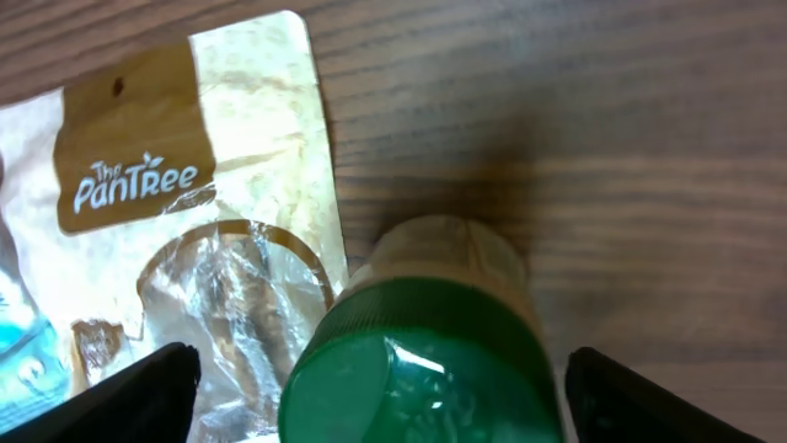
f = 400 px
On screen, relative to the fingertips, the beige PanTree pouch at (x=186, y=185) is higher.
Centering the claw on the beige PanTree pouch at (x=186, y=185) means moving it 0.078 metres to the left and 0.020 metres up.
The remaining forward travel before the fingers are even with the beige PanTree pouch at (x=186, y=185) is 0.072 metres.
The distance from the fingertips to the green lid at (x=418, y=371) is 0.022 metres.
